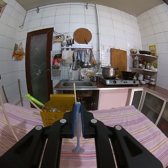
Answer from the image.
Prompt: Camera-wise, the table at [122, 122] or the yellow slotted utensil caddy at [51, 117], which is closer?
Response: Between the table at [122, 122] and the yellow slotted utensil caddy at [51, 117], the one closer to the camera is the yellow slotted utensil caddy.

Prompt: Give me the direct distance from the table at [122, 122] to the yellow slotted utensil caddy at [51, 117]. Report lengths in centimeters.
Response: The vector from the table at [122, 122] to the yellow slotted utensil caddy at [51, 117] has a length of 34.8cm.

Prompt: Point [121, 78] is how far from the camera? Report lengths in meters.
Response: Point [121, 78] sits 1.305m from the camera.

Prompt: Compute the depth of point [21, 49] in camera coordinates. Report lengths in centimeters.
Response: Relative to the camera, point [21, 49] sits at a depth of 118.9cm.

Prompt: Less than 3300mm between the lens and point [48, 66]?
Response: yes

